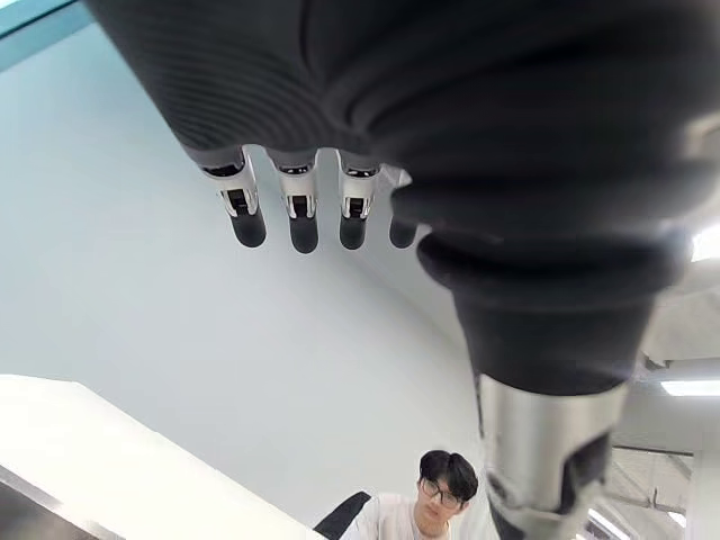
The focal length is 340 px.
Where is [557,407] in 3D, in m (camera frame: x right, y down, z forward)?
(0.036, 0.025, 0.067)

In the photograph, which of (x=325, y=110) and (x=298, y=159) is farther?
(x=298, y=159)

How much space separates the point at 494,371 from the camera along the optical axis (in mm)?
70

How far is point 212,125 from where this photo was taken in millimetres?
82

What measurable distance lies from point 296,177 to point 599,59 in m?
0.130

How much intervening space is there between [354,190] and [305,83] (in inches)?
4.55

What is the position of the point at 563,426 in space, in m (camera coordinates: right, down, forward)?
(0.038, 0.029, 0.068)

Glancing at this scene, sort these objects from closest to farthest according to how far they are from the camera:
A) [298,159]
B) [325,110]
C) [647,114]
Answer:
[647,114], [325,110], [298,159]

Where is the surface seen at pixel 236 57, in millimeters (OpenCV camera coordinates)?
(-24, -40, 62)

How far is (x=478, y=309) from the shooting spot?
65 millimetres

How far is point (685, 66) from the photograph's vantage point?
4.3 centimetres

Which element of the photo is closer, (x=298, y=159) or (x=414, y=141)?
(x=414, y=141)

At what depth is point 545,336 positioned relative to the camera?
61 millimetres

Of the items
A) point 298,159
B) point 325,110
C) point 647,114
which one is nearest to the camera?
point 647,114

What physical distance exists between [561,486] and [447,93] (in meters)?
0.085

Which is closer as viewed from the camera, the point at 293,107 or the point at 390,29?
the point at 390,29

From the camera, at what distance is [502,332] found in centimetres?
6.4

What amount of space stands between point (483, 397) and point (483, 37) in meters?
0.068

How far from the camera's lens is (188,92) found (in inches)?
2.90

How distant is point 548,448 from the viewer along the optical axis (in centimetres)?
7.1

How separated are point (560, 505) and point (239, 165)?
146 millimetres

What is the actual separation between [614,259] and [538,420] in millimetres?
35

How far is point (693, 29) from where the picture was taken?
0.135 feet
